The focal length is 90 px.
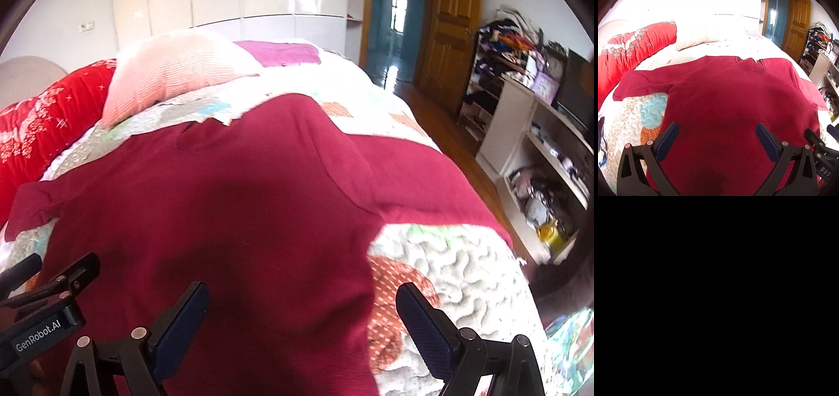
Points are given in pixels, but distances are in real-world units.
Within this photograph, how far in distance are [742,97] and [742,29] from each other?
1.561 feet

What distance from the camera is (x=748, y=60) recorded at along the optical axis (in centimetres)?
26.7

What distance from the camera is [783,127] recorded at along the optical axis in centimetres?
13.2

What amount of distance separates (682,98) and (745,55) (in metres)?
0.285

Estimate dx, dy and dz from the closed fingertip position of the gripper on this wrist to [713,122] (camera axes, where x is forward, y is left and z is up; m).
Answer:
(0.013, 0.006, -0.003)

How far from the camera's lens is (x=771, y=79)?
0.217m

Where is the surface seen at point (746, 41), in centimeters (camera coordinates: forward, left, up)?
(45.2, -16.9, 33.6)

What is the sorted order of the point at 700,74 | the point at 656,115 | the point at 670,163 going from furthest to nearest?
the point at 700,74 > the point at 656,115 > the point at 670,163

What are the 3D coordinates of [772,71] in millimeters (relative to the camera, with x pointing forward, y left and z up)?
(242, -171, 84)

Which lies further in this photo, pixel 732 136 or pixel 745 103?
pixel 745 103

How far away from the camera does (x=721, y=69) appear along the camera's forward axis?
0.241m

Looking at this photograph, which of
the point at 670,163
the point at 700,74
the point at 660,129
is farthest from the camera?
the point at 700,74

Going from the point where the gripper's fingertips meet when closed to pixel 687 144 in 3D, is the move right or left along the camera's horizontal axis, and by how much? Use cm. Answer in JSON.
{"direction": "left", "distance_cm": 4.4}

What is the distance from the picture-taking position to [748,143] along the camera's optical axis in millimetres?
121

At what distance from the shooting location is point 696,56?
0.325 meters

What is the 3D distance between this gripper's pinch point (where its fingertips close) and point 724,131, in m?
0.018

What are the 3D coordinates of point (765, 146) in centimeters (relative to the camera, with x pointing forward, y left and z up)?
(8.0, -5.2, -5.0)

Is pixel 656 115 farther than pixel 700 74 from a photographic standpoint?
No

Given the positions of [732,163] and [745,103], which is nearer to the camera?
[732,163]

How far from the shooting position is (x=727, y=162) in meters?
0.103

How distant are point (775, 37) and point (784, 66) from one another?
3.096 metres

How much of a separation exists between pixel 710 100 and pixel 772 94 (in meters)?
0.138

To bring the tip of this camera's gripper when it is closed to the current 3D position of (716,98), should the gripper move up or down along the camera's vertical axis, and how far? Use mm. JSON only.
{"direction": "up", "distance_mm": 34}

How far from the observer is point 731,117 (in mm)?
150

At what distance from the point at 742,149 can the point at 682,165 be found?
0.292 ft

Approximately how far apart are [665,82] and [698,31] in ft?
0.992

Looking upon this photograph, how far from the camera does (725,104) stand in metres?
0.165
